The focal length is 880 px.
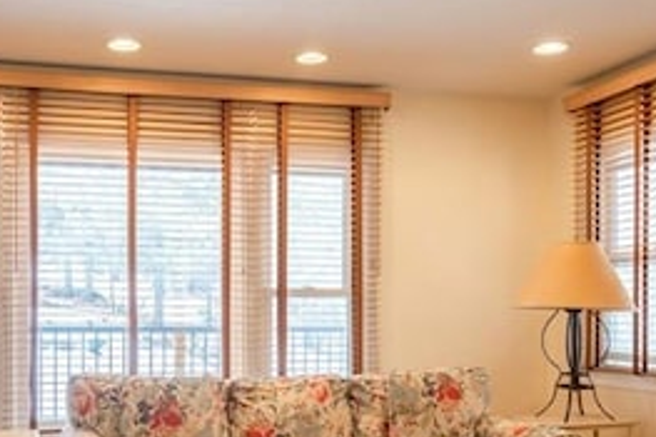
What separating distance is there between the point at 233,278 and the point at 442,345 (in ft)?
4.11

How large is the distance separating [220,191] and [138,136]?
498 mm

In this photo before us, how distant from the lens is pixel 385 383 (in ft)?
13.2

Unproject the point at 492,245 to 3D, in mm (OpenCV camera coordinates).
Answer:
(928, 170, 5055)

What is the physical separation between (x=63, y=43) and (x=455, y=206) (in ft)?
7.37

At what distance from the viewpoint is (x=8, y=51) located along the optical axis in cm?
420

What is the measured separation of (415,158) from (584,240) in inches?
40.4

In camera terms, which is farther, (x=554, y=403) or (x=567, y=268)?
(x=554, y=403)

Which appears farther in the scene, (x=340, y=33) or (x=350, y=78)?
(x=350, y=78)

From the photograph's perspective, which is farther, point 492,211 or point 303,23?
point 492,211

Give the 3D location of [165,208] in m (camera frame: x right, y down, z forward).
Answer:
(-0.83, -0.04, 4.50)

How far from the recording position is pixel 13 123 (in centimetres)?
431

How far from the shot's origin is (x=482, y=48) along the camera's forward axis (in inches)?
168

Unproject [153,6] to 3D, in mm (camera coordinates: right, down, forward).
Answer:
(-705, -835, 3633)

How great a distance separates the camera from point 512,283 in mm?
5083

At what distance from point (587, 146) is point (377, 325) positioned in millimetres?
1468

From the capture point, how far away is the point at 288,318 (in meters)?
4.63

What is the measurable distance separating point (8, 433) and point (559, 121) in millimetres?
3413

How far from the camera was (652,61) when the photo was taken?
4.41 m

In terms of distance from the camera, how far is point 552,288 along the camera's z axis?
4.05 meters

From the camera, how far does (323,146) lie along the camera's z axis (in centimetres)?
478
